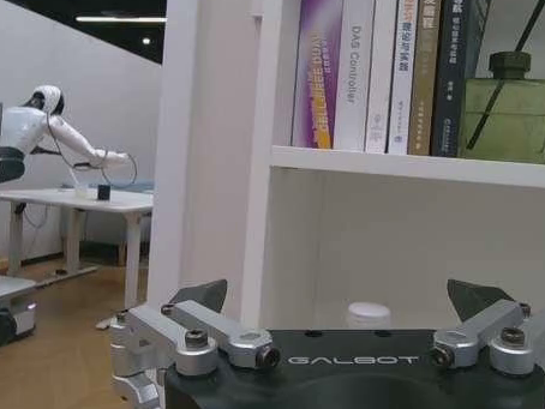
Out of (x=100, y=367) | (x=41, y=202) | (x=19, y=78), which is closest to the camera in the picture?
(x=100, y=367)

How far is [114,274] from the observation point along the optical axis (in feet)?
13.183

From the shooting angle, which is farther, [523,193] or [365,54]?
[523,193]

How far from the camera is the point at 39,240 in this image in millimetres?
4092

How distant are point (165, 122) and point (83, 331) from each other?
2.409m

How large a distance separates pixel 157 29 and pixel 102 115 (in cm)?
208.5

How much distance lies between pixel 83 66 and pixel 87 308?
7.575 ft

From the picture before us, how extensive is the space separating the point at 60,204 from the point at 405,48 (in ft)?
9.611

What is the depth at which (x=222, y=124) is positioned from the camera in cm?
68.5

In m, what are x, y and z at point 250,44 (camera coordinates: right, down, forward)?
(-0.032, -0.229, 0.666)

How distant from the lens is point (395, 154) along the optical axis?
426 millimetres

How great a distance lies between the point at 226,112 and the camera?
0.683 m

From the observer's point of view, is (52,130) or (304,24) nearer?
(304,24)

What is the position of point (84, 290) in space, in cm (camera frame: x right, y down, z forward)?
(-134.6, 61.7, 353.8)

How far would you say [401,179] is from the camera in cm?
60.1

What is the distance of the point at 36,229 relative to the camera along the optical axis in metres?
4.049

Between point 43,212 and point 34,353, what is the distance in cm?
187.2

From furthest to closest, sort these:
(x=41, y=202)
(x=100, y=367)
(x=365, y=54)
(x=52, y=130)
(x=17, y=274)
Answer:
(x=17, y=274) → (x=41, y=202) → (x=52, y=130) → (x=100, y=367) → (x=365, y=54)

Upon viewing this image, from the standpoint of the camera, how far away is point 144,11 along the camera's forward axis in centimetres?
615.0

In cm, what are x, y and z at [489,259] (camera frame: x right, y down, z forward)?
(27.3, 7.0, 57.6)

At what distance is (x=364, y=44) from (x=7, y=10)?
13.354 ft

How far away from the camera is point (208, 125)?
27.28 inches

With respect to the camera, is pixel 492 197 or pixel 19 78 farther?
pixel 19 78
